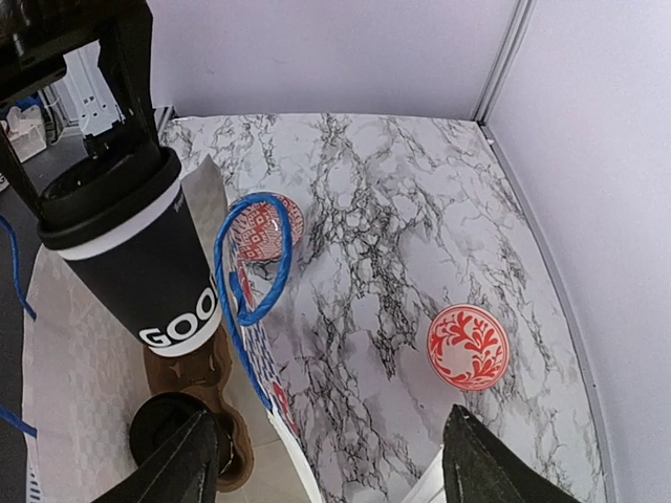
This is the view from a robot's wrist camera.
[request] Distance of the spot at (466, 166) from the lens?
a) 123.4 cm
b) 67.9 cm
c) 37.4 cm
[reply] b
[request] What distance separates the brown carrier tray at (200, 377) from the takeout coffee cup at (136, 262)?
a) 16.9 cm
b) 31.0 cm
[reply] b
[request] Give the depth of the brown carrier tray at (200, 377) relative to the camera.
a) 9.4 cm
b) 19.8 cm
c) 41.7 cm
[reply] c
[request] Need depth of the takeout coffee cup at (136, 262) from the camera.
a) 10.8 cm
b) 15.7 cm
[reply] b
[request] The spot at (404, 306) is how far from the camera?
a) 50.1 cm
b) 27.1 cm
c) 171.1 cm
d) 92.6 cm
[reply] a
